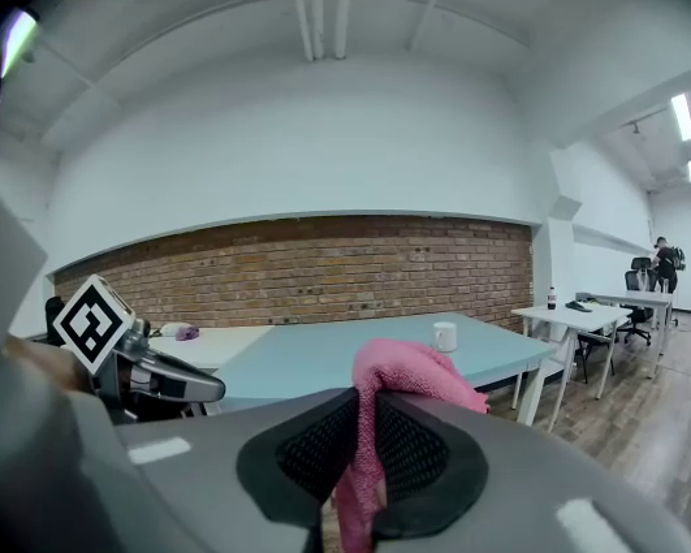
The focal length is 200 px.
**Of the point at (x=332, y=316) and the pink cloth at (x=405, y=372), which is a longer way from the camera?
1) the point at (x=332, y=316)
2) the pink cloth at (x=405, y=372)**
1)

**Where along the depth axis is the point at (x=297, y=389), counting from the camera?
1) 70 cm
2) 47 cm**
2)

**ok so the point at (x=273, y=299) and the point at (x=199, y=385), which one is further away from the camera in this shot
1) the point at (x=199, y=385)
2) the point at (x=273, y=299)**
2)

